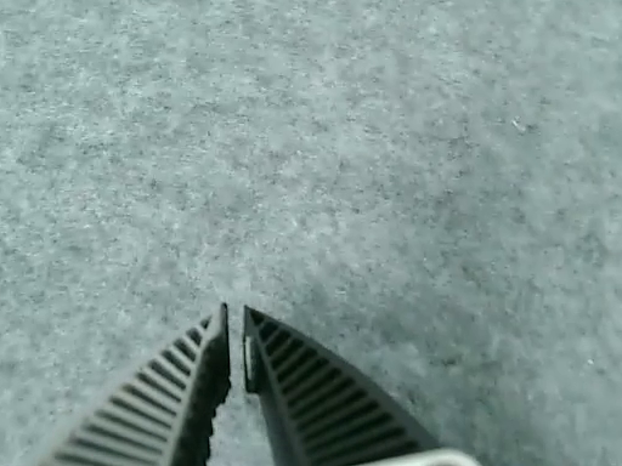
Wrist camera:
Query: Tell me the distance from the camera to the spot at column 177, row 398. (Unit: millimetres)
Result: approx. 93 mm
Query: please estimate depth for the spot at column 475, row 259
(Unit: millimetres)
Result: approx. 164 mm
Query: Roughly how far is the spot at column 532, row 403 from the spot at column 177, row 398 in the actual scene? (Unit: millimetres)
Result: approx. 108 mm
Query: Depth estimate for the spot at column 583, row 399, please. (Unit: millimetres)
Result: approx. 161 mm
